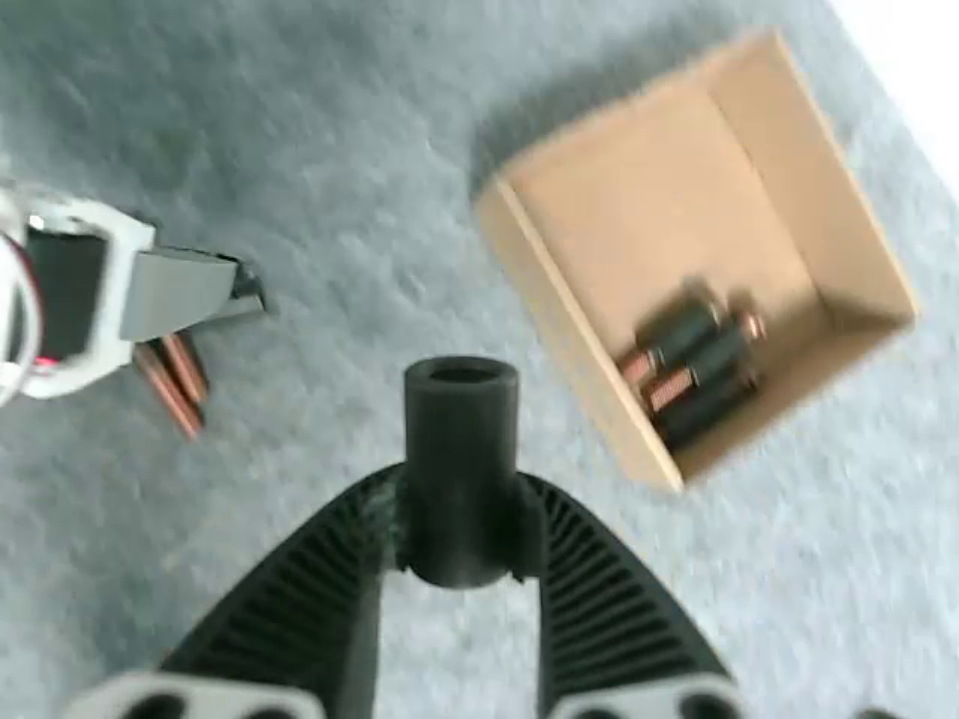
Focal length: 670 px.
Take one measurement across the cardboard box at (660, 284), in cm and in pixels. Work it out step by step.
Actual span ≈ 15.5 cm
Edges: (549, 346), (852, 179)
Span in pixels = √((852 − 549)² + (346 − 179)²) = 346 px
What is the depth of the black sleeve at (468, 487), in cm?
11.6
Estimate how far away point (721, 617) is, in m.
0.34
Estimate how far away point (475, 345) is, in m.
0.31
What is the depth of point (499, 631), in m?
0.31
